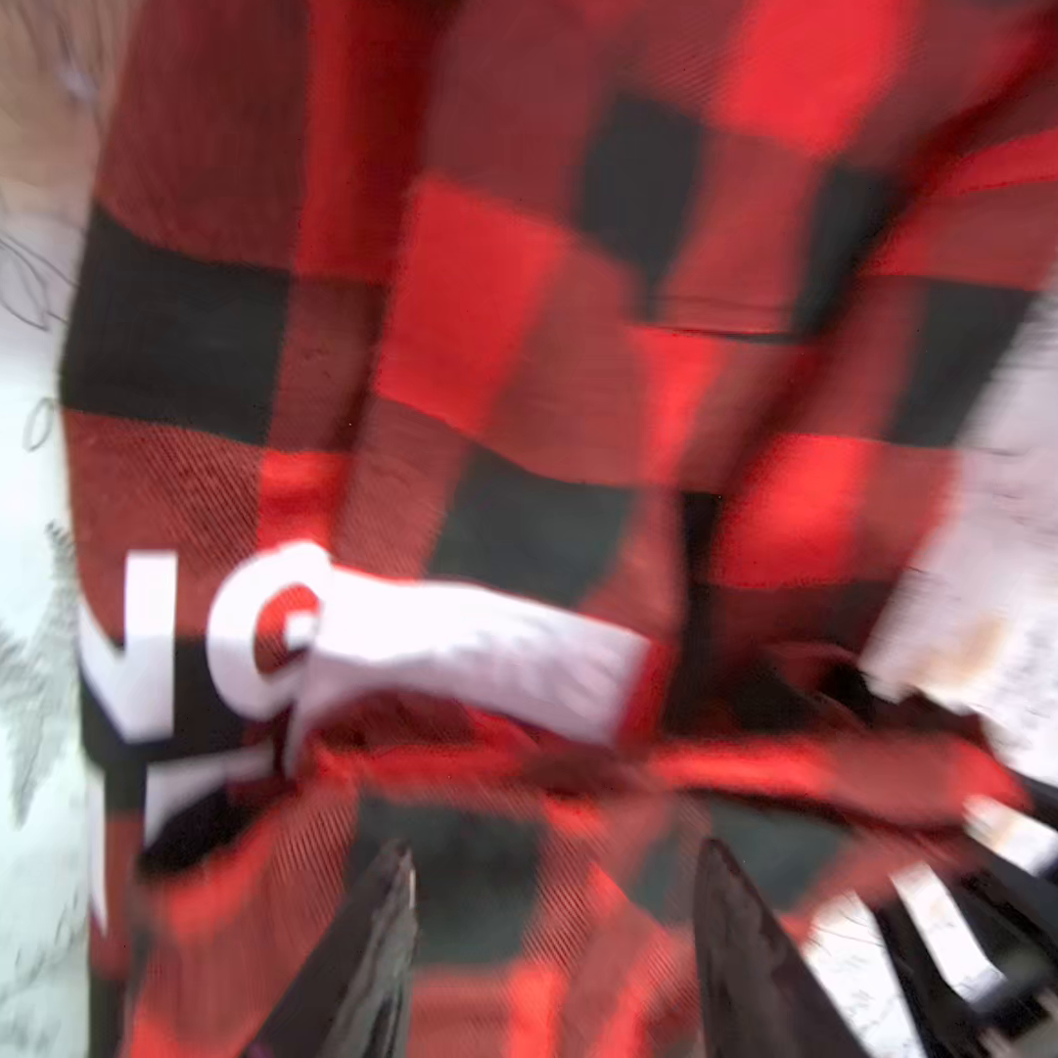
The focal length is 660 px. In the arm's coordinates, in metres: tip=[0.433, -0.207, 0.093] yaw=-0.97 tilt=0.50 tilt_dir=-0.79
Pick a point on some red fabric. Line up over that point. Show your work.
Red fabric: at (562, 291)
Where the gripper would land: (426, 655)
Error right in the picture: about 0.029 m
Error up in the picture: about 0.070 m
Picture right, in the arm's axes = (cos(yaw), sin(yaw)) = (cos(-0.97), sin(-0.97)) = (0.565, -0.825)
Picture up, in the arm's axes = (-sin(yaw), cos(yaw)) = (0.825, 0.565)
Move = error right * picture right + error up * picture up = 0.029 * (0.565, -0.825) + 0.070 * (0.825, 0.565) = (0.074, 0.016) m
Goal = tip + move = (0.433, -0.207) + (0.074, 0.016) = (0.507, -0.191) m
Length of the move = sqrt(0.074^2 + 0.016^2) = 0.076 m
Lined up already (within 0.02 m)? 0.076 >= 0.02, so no
